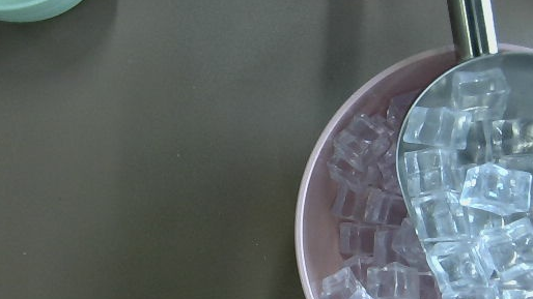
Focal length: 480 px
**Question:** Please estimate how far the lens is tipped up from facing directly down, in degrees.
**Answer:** 13 deg.

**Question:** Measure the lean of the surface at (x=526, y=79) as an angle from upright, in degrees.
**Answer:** 35 deg.

